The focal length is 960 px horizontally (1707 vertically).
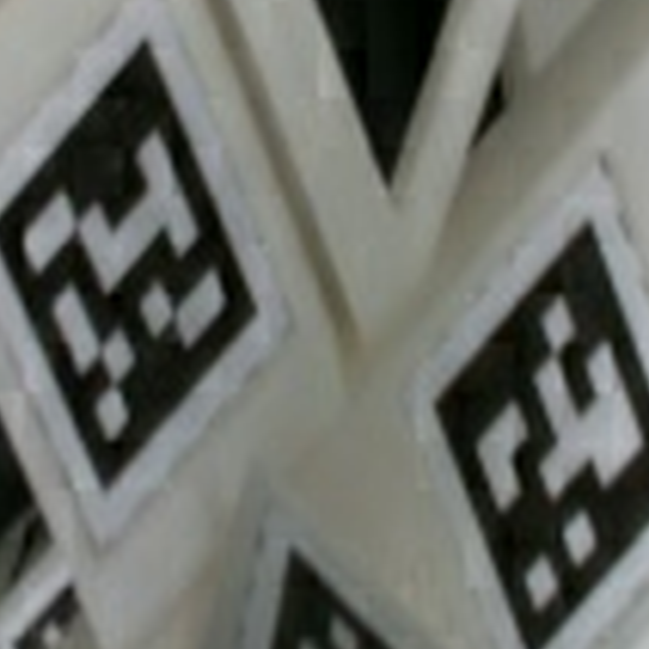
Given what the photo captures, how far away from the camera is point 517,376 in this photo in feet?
0.35

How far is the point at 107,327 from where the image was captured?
104 millimetres

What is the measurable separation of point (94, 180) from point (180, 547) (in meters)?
0.02

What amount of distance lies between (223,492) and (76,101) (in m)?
0.03

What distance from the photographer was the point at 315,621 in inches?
3.16

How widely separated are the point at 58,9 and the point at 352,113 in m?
0.03

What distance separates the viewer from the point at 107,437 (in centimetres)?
10.5

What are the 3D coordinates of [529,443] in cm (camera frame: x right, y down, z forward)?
(2.3, 0.7, 10.7)

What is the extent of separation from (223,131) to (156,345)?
1.5 centimetres

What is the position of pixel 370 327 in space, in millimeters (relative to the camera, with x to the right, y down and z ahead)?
(5, 0, 112)

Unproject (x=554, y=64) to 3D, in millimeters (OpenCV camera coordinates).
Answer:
(29, -18, 121)

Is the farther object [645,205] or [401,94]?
[401,94]

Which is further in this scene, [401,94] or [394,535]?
[401,94]

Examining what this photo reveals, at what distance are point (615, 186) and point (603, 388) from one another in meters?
0.01

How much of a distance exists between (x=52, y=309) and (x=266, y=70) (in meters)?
0.03

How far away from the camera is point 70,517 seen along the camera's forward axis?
0.347ft

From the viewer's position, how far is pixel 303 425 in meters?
0.11

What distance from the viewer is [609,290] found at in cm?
10.6

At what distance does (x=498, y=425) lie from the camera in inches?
4.20

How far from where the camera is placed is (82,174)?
102 mm

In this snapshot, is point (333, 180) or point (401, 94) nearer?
point (333, 180)
